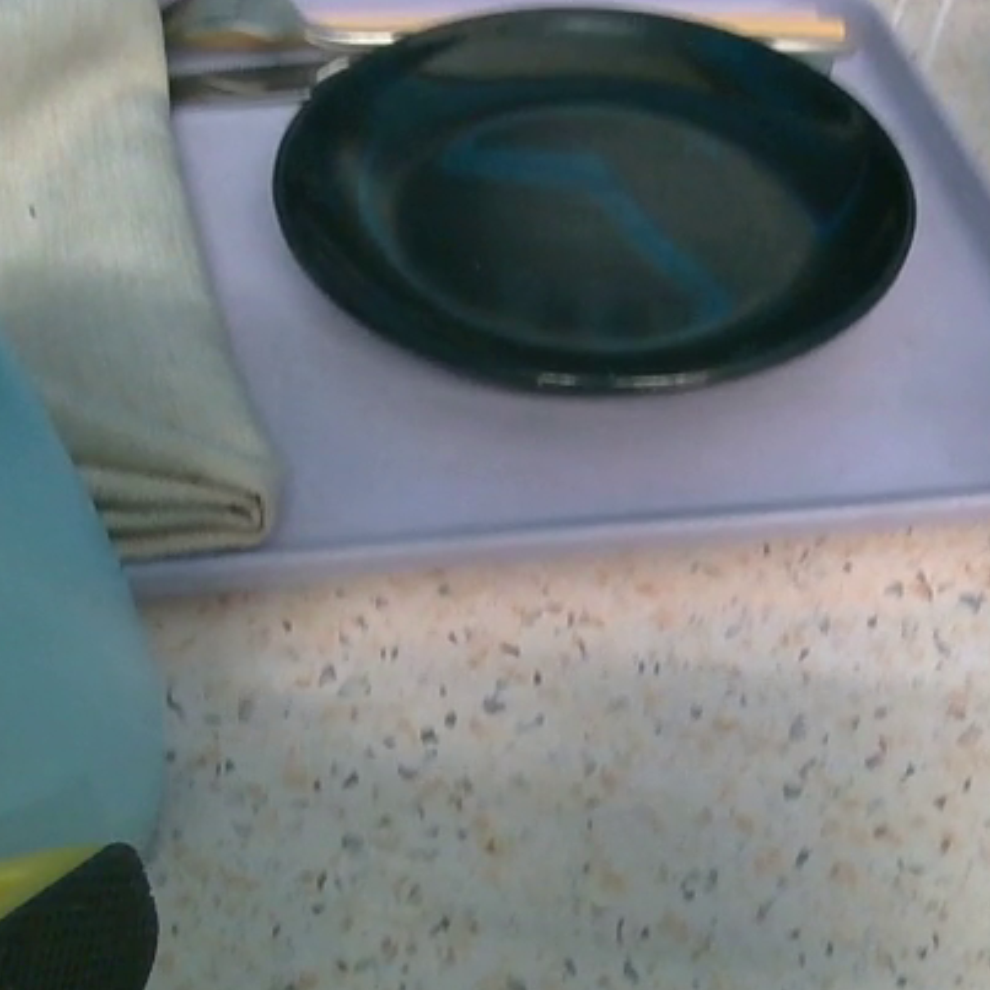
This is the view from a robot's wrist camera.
Getting the TCP in line with the spoon takes 4.1 in left and 3.4 in up.
The side offset from the fingertips to the lavender tray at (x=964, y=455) works out to 2.9 in right.
According to the wrist camera, the black dish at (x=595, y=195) sits relative to the claw's center line at 1.7 in up.
Lining my fingers up with the folded cloth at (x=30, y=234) takes a sideways move of 5.0 in left.
Along the gripper's pointing direction, the folded cloth lies ahead of the fingertips by 5.7 in.
Ignoring sideways offset, the spoon is ahead of the fingertips along the gripper's pointing direction by 9.4 in.
The along-axis distance from the fingertips to the black dish works out to 7.2 in.
